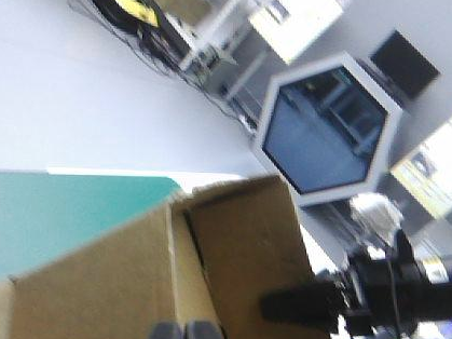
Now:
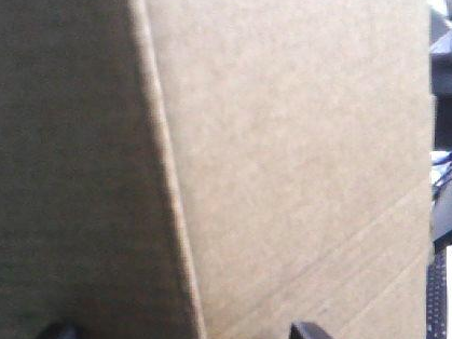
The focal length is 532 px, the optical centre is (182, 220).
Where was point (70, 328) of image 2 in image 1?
on the gripper
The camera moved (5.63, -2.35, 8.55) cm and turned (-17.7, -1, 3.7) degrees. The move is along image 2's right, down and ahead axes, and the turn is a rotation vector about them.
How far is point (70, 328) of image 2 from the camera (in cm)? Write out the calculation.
Same point in image 1: it moves with the camera, so can't triangulate
Depth ≈ 11.1 cm
